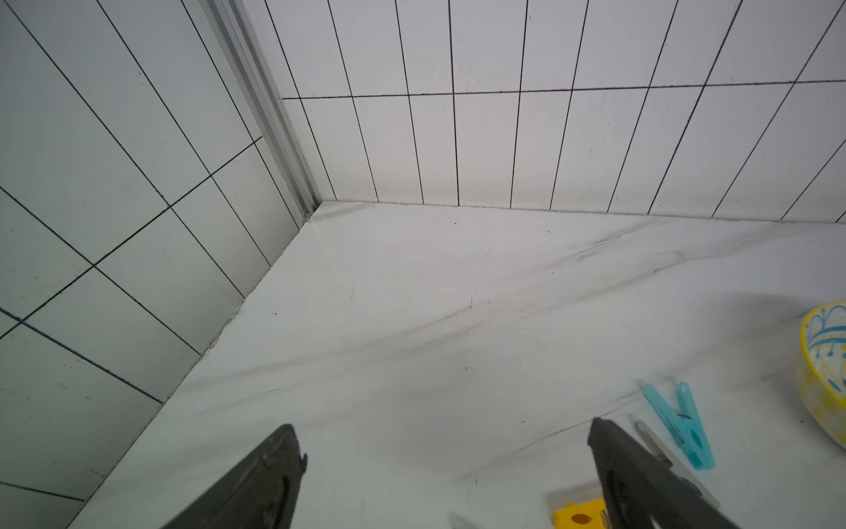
**Question:** Estimate the straight-line distance from the gripper tips to the teal-blue plastic clothespin near column 683, row 423.
A. 21.9 centimetres
B. 41.2 centimetres
**Answer:** A.

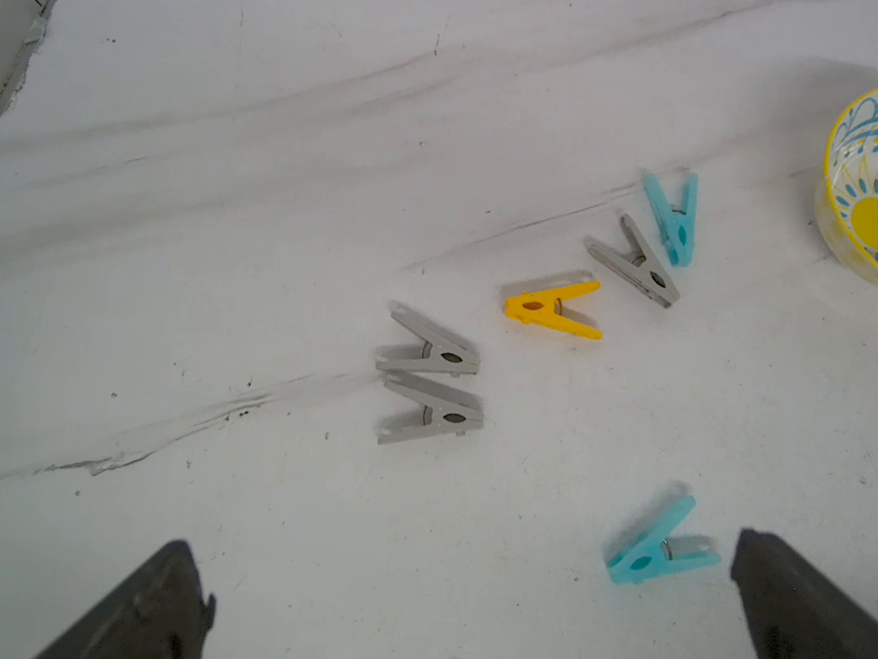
**Question:** Estimate the straight-line distance from the gripper tips to the teal clothespin near column 647, row 559.
A. 13.5 centimetres
B. 22.2 centimetres
C. 36.4 centimetres
D. 59.7 centimetres
**Answer:** B.

